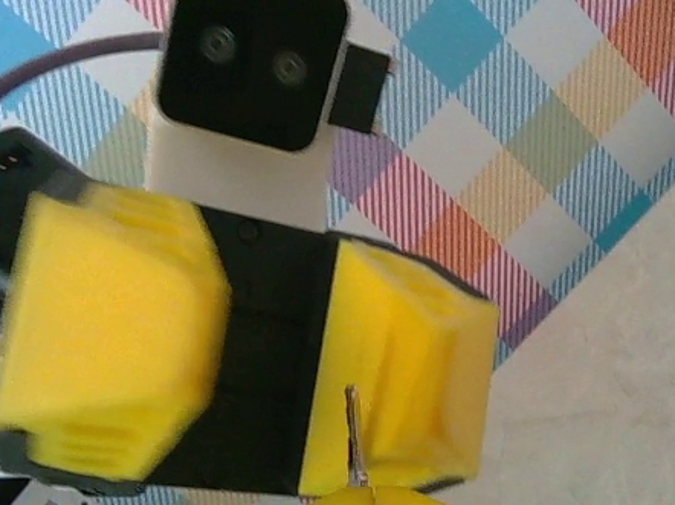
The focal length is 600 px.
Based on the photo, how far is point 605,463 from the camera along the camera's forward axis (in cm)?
47.1

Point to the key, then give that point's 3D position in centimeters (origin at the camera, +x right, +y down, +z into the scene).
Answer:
[355,446], at (0.3, 3.4, 10.3)

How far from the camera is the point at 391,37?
2.274ft

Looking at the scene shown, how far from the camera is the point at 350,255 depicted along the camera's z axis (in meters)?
0.13

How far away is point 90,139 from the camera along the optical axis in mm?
686

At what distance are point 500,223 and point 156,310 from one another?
711 mm

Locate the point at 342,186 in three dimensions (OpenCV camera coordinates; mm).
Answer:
(7, -77, 720)

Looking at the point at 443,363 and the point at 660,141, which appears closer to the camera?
the point at 443,363

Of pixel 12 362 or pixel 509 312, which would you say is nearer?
pixel 12 362

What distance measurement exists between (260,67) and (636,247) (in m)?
0.61

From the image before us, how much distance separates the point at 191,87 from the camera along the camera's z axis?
154 millimetres

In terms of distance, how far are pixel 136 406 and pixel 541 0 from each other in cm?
74.6

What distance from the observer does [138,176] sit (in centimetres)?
69.7

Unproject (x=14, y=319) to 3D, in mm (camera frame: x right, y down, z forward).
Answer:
(-45, 9, 84)

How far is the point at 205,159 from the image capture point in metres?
0.16

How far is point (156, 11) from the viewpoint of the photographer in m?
0.67

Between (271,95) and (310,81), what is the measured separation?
1.1 cm

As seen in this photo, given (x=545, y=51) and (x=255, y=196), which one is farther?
(x=545, y=51)
